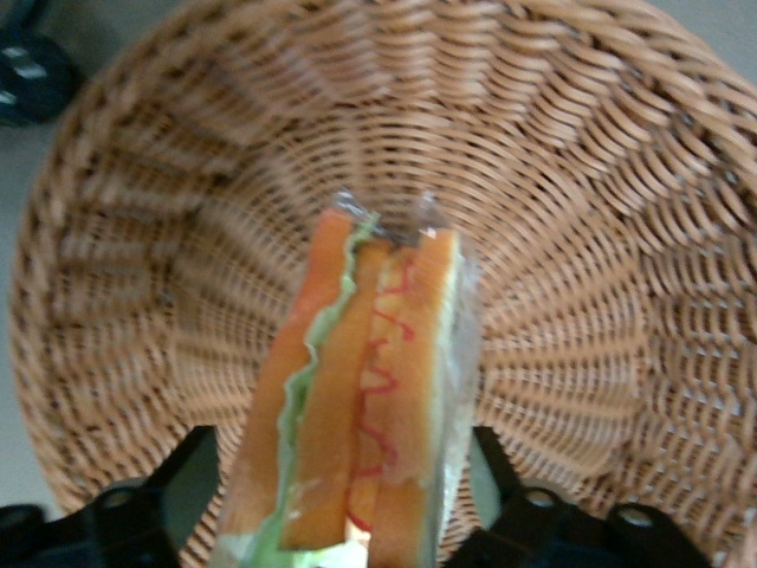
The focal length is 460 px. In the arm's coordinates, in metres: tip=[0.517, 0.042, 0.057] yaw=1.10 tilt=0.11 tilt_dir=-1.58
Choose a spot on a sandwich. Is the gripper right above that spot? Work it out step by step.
Sandwich: pixel (355, 401)
Spot straight below the gripper: (364, 383)
Offset right in the image ≈ 0.010 m
Offset up in the image ≈ 0.035 m, ignoring height (the point only appears below the landing spot because of the viewpoint)
Image right, in the arm's axes = (cos(yaw), sin(yaw)) = (cos(1.10), sin(1.10)) = (0.454, 0.891)
Image up, in the arm's axes = (-sin(yaw), cos(yaw)) = (-0.891, 0.454)
Move = offset right · image right + offset up · image up = 0.010 · (0.454, 0.891) + 0.035 · (-0.891, 0.454) = (-0.027, 0.025) m
New position = tip + move = (0.517, 0.042) + (-0.027, 0.025) = (0.490, 0.067) m
Length of the move = √((-0.027)² + 0.025²) = 0.037 m
Lined up (within 0.02 m)? 0.037 ≥ 0.02, so no
